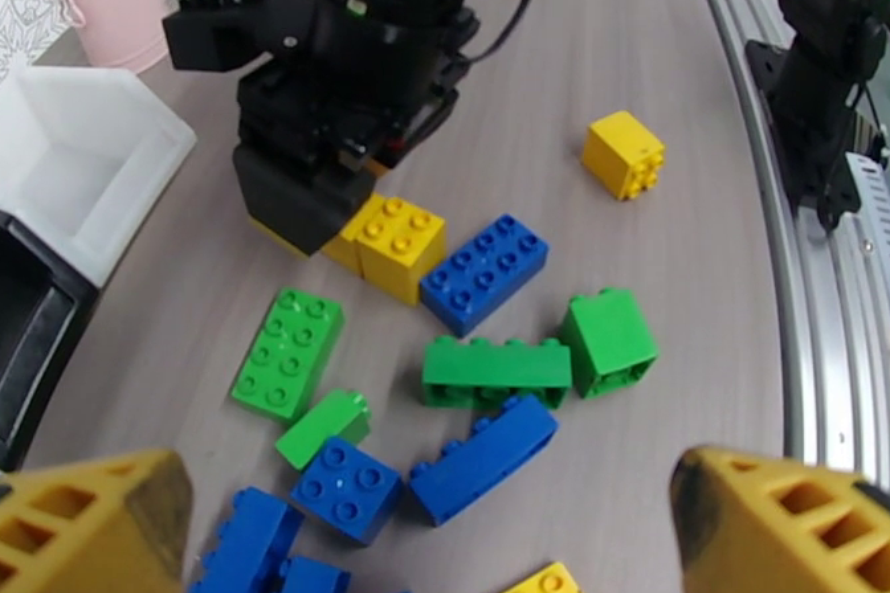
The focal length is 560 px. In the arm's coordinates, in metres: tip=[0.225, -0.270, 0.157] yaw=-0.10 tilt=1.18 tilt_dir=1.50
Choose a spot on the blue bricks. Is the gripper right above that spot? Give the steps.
Blue bricks: pixel (347, 486)
Going straight down, the gripper lands at: (444, 560)
Error right in the picture: about -0.036 m
Error up in the picture: about 0.027 m
Picture right, in the arm's axes = (cos(yaw), sin(yaw)) = (cos(-0.10), sin(-0.10)) = (0.995, -0.100)
Picture up, in the arm's axes = (-sin(yaw), cos(yaw)) = (0.100, 0.995)
Move = error right * picture right + error up * picture up = -0.036 * (0.995, -0.100) + 0.027 * (0.100, 0.995) = (-0.033, 0.030) m
Goal = tip + move = (0.225, -0.270) + (-0.033, 0.030) = (0.192, -0.240) m
Distance to move = sqrt((-0.033)^2 + 0.030^2) = 0.045 m
Lined up (within 0.02 m)? 0.045 >= 0.02, so no
